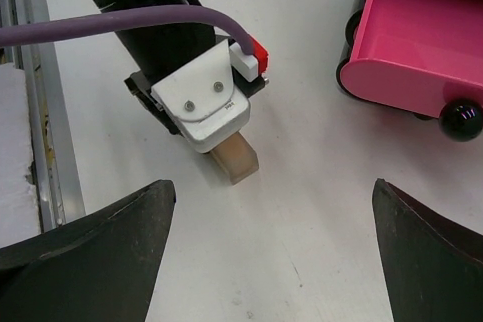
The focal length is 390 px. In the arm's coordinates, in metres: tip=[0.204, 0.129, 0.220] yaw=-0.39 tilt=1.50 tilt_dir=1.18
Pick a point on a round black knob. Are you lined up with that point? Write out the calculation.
Round black knob: pixel (463, 119)
Where the gripper would land if lowered vertically: (260, 313)
Error right in the image ≈ 0.126 m
Error up in the image ≈ 0.092 m
Image right, in the arm's axes = (cos(yaw), sin(yaw)) = (cos(-0.39), sin(-0.39)) = (0.925, -0.380)
Image up, in the arm's axes = (-sin(yaw), cos(yaw)) = (0.380, 0.925)
Move = error right × image right + error up × image up = 0.126 × (0.925, -0.380) + 0.092 × (0.380, 0.925) = (0.152, 0.037) m
New position = tip + move = (0.204, 0.129) + (0.152, 0.037) = (0.356, 0.166) m
Distance to move = √(0.152² + 0.037²) = 0.156 m
Lined up (within 0.02 m)? 0.156 ≥ 0.02, so no
